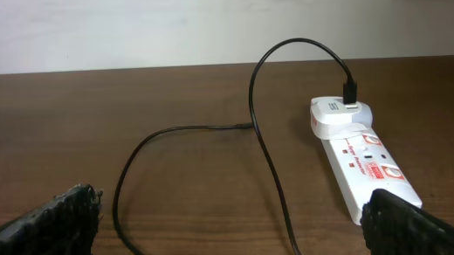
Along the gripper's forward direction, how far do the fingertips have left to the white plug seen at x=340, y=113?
About 23.0 centimeters.
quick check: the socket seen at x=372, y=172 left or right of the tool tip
I'm going with right.
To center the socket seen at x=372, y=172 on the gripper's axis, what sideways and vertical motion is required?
To center the socket seen at x=372, y=172 on the tool axis, the gripper moves 14.4 centimeters right and 12.4 centimeters down.
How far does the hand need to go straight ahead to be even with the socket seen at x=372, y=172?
Approx. 16.6 centimeters.
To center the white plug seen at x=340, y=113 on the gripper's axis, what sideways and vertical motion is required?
Move the gripper 12.5 centimeters right and 8.8 centimeters down.
